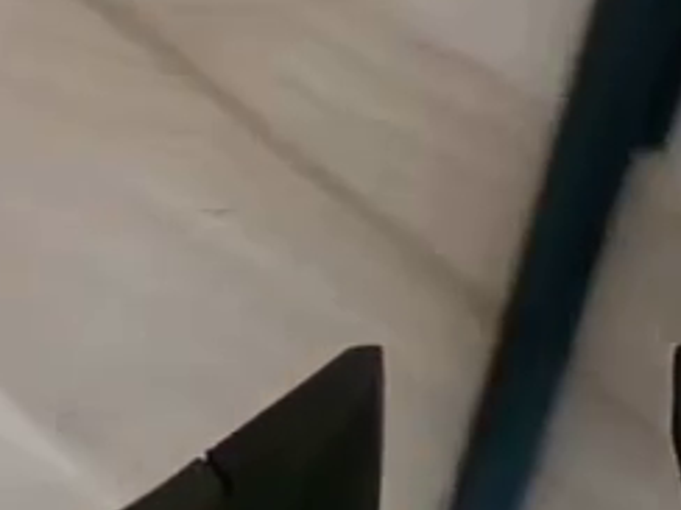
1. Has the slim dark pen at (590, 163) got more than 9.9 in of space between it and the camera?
nope
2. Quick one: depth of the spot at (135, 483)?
It's 6.1 in away.
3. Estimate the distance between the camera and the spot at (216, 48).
About 5.0 in from the camera.
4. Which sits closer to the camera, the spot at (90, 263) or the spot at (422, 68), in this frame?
Going with the spot at (422, 68).
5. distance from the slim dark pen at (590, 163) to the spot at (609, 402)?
Estimated: 1.3 in.
